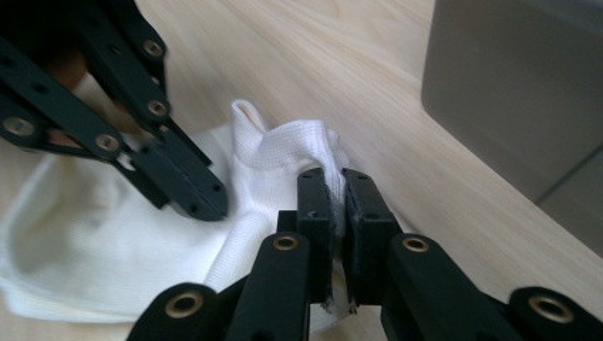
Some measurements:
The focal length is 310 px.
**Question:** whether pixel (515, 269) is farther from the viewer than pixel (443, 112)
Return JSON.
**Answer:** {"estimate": false}

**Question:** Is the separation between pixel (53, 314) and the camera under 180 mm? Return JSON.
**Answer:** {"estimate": true}

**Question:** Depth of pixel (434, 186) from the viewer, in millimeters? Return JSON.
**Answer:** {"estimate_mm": 130}

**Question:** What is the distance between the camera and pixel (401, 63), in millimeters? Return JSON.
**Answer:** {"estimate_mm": 170}

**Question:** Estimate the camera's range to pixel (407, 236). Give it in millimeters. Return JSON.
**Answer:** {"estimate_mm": 70}

